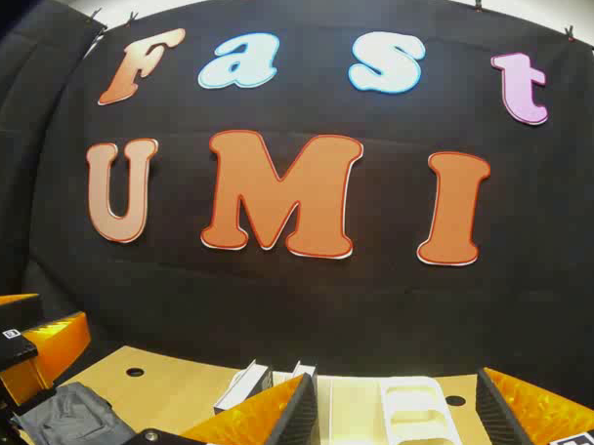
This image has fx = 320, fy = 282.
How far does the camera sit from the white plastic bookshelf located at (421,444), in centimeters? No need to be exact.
32 centimeters
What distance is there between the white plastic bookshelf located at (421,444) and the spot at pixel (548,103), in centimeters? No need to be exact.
101 centimeters
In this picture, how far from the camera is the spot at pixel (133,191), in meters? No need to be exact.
0.80 meters
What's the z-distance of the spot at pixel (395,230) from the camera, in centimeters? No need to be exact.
70 centimeters
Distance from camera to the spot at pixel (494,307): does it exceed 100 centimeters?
no
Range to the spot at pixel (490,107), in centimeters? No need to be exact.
66 centimeters
